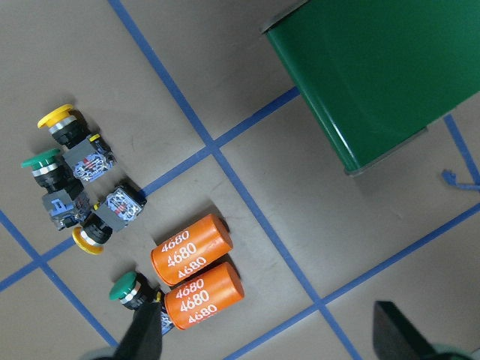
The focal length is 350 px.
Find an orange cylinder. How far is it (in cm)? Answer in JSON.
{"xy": [205, 240], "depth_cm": 36.1}
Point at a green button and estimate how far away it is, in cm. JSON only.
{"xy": [124, 286], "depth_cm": 38.2}
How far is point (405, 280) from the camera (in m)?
0.440
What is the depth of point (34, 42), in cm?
34.8
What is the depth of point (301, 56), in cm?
30.0
